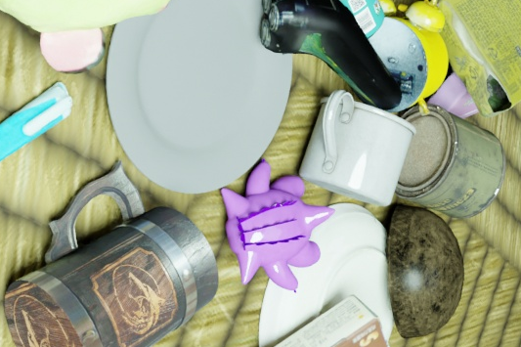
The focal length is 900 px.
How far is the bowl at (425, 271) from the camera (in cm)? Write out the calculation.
Edge pixels: (416, 207), (426, 335)
Actual span ≈ 11.9 cm
Span in pixels = √((426 - 416)² + (335 - 207)²) = 128 px
Depth = focal length × actual span / span in pixels = 900 × 11.9 / 128 = 83.7 cm
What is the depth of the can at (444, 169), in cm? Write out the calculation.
Edge pixels: (450, 114), (450, 217)
Actual span ≈ 9.6 cm
Span in pixels = 217 - 114 = 103 px
Depth = focal length × actual span / span in pixels = 900 × 9.6 / 103 = 83.9 cm
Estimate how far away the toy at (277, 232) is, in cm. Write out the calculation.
Edge pixels: (291, 175), (291, 291)
Actual span ≈ 9.0 cm
Span in pixels = 291 - 175 = 116 px
Depth = focal length × actual span / span in pixels = 900 × 9.0 / 116 = 69.8 cm
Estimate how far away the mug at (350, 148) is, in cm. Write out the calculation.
Edge pixels: (370, 105), (341, 195)
Actual span ≈ 7.7 cm
Span in pixels = √((370 - 341)² + (195 - 105)²) = 95 px
Depth = focal length × actual span / span in pixels = 900 × 7.7 / 95 = 72.9 cm
